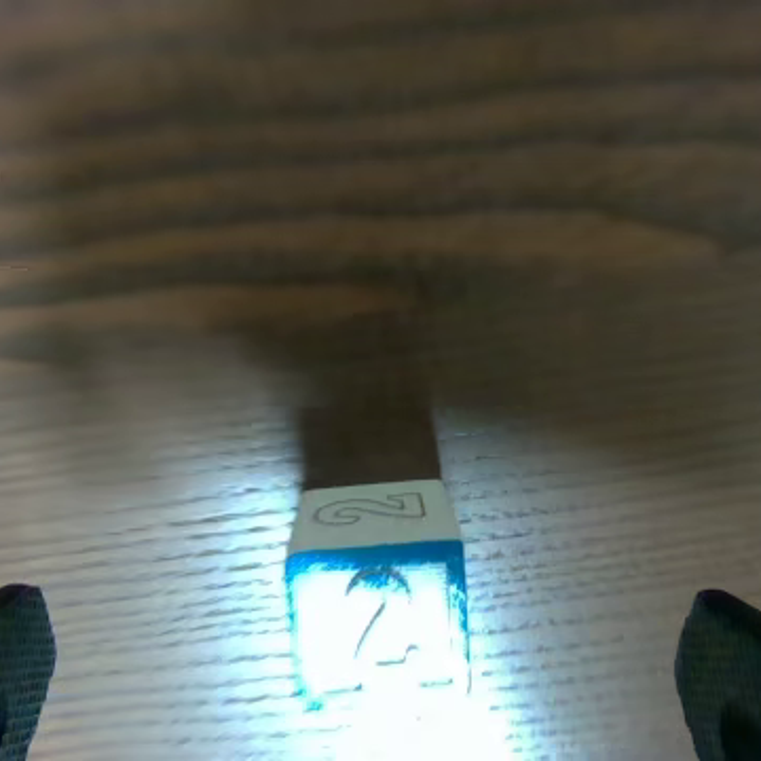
Input: The block at (x=375, y=550) width, in metres? Leave out the unit.
Output: 0.029
